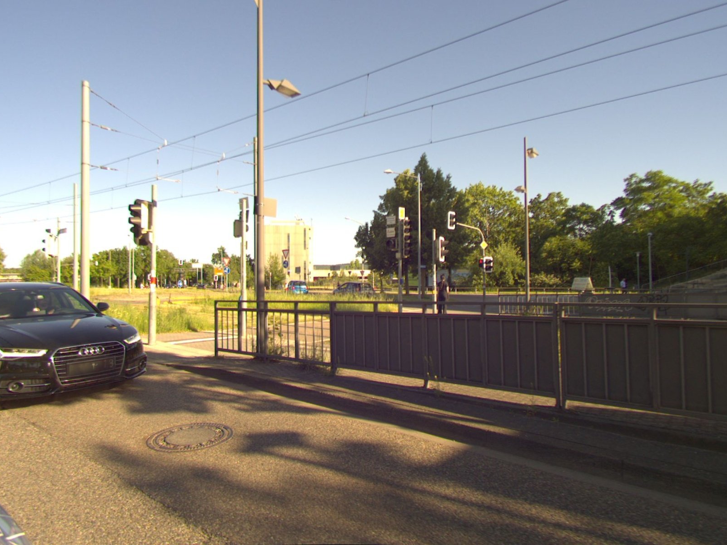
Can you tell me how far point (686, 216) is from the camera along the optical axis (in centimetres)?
5856

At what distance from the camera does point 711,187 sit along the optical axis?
2532 inches

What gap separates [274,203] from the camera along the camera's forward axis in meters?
7.54

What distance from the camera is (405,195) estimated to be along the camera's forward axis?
39.0 m

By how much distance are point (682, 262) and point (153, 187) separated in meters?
62.7

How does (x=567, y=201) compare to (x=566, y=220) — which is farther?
(x=567, y=201)

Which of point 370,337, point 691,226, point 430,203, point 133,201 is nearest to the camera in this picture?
point 133,201

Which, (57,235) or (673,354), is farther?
(57,235)

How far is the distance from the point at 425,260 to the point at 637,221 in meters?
42.2

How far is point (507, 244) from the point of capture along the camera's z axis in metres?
76.5

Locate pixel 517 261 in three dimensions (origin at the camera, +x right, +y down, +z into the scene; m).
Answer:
(20.63, -1.39, 62.03)

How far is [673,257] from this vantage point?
59.2 m

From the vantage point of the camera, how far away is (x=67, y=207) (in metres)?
34.1

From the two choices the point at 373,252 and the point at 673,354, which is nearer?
the point at 673,354

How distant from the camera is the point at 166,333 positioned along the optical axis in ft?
39.3

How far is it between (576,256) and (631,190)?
10768 mm

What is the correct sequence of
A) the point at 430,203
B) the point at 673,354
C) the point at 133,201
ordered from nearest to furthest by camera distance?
the point at 673,354 → the point at 133,201 → the point at 430,203

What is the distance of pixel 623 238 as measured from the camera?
25.1m

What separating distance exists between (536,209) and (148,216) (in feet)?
238

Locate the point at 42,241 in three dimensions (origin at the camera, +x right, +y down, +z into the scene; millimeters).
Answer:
(-14170, -1314, 19282)

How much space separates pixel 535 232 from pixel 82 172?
207ft

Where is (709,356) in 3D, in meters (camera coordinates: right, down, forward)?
(2.61, 0.62, 3.59)

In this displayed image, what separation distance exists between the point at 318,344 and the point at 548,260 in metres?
61.5
